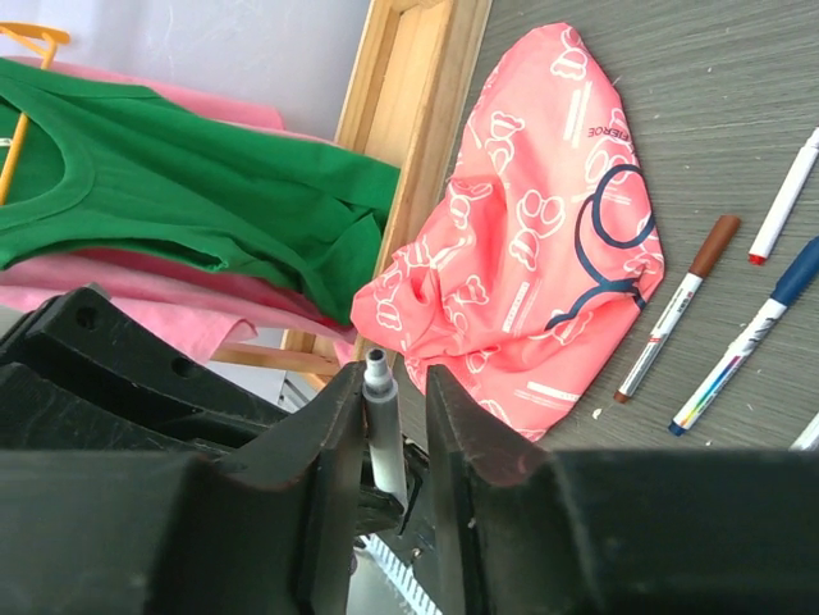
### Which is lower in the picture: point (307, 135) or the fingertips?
the fingertips

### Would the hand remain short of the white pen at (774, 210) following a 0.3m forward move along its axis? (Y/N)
N

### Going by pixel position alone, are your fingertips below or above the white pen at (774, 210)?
below

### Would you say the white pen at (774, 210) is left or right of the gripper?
right

